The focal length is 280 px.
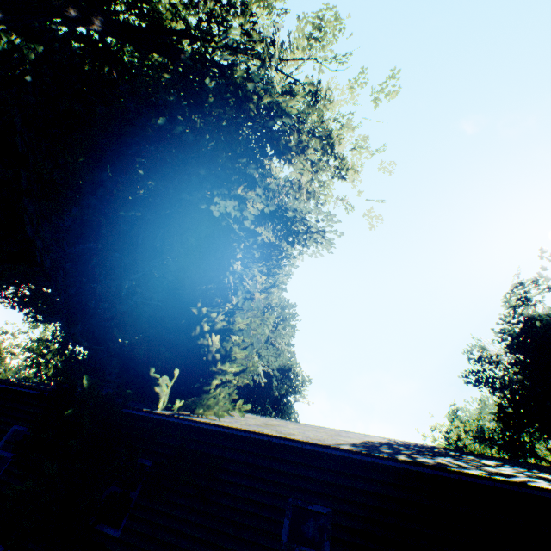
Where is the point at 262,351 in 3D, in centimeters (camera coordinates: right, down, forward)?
(-87, 496, 1794)

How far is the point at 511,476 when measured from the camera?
543cm

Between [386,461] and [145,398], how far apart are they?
8.02 m

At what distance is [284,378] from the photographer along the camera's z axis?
84.3 ft

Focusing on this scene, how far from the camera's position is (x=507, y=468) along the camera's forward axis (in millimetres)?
6730

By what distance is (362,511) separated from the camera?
6043 millimetres

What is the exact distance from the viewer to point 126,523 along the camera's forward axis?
6.88 metres

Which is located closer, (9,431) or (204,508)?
(204,508)

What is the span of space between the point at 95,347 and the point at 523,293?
113 ft

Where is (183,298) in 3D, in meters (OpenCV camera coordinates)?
(-3.69, 0.92, 11.09)

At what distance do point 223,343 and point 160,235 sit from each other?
536cm

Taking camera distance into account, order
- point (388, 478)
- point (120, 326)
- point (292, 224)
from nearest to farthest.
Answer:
point (388, 478)
point (120, 326)
point (292, 224)

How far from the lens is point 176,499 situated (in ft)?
23.0

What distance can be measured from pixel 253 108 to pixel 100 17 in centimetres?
370

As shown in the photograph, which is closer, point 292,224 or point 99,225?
point 99,225

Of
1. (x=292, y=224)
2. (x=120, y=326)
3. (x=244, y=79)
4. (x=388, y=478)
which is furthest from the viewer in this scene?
(x=292, y=224)

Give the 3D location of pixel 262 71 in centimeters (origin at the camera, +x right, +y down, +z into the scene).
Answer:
(-54, -825, 1112)

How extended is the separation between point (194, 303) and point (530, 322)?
93.3 feet

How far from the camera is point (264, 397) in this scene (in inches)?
909

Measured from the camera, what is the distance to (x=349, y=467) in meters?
6.67

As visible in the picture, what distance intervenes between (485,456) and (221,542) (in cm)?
911

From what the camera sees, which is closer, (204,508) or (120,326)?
(204,508)

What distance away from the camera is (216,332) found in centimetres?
1121
